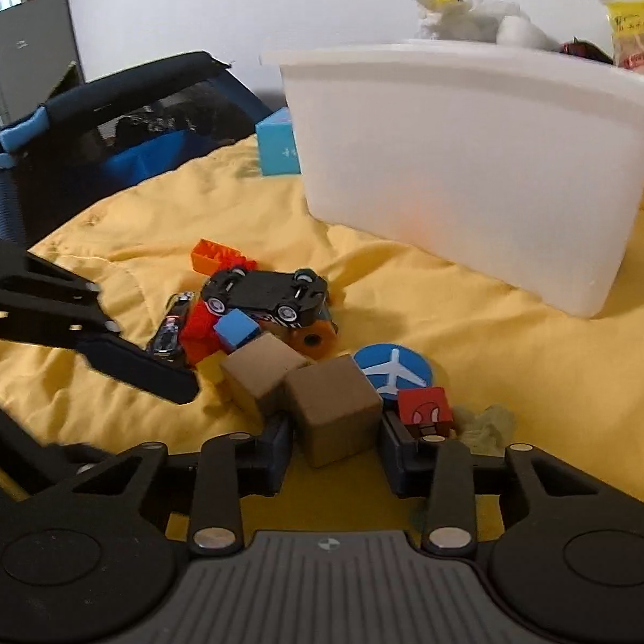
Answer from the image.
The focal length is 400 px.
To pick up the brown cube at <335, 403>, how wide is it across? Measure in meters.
Approx. 0.027 meters
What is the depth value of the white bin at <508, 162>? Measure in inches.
Approx. 6.9 inches
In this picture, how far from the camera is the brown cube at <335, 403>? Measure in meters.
Approx. 0.124 meters
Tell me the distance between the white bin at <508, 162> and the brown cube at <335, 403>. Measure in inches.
Approx. 5.7 inches
